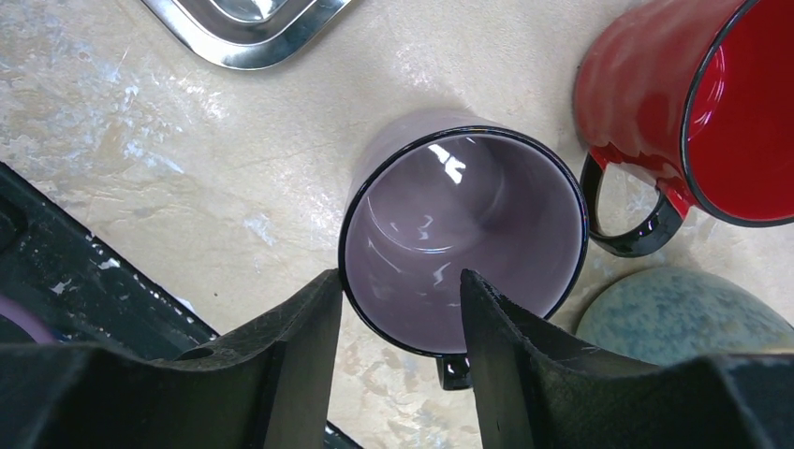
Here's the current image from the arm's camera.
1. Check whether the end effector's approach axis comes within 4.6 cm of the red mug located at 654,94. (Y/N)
N
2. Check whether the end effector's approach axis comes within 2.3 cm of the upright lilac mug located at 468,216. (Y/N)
N
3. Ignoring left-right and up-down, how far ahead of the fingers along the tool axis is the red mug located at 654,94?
5.0 cm.
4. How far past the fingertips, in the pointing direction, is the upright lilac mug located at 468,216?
It's 7.4 cm.
